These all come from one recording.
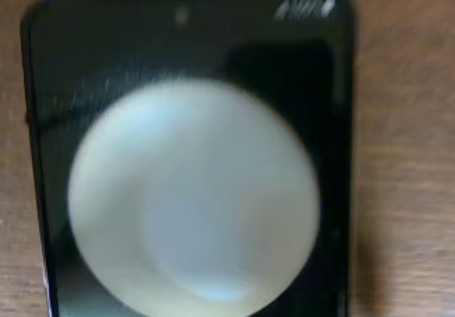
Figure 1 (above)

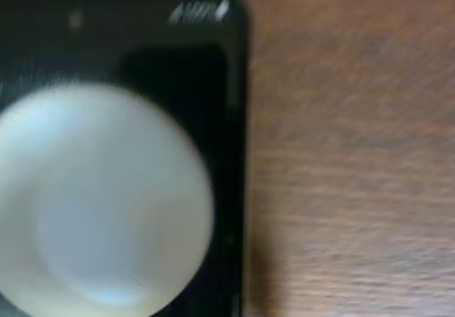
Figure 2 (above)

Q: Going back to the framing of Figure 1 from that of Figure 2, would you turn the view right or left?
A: left
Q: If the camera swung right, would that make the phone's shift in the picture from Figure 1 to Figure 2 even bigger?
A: yes
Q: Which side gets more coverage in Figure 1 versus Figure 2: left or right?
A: left
